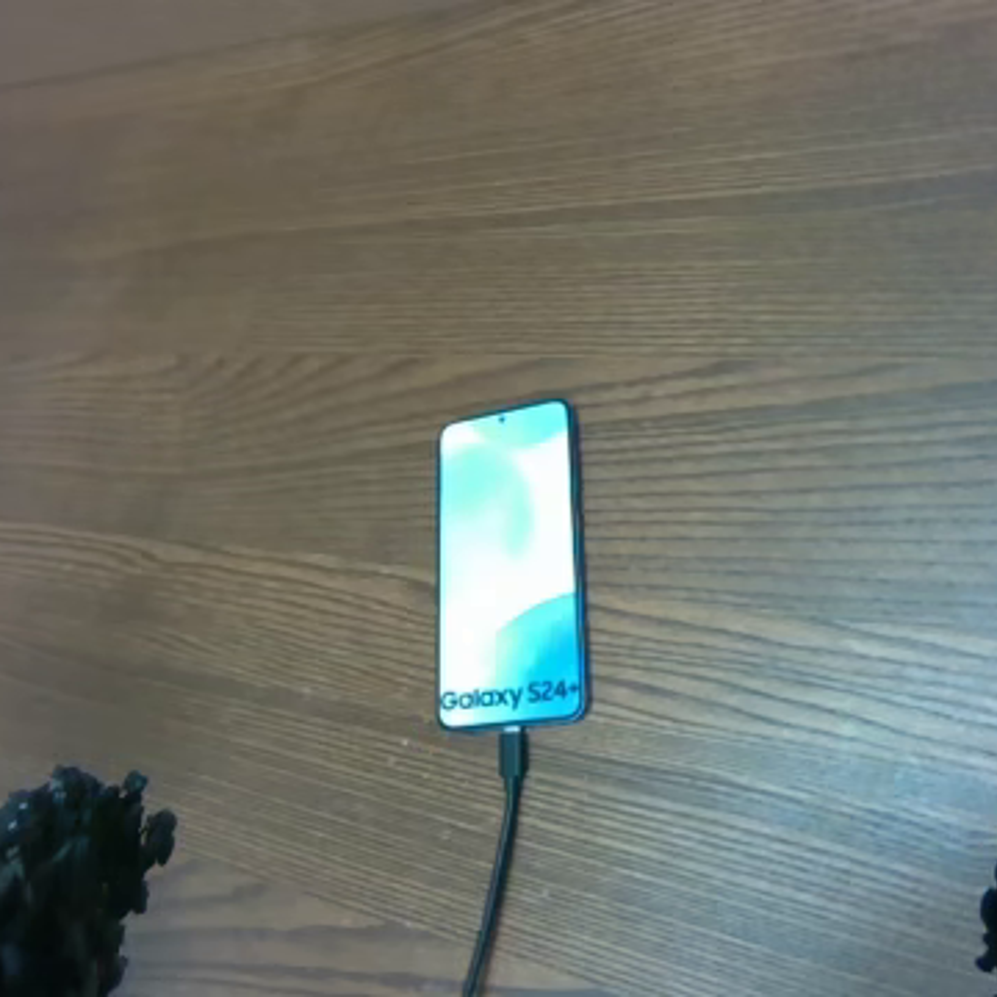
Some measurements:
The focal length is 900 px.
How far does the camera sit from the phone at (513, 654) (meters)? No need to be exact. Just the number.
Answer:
0.42
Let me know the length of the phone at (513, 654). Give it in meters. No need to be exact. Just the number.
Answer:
0.16
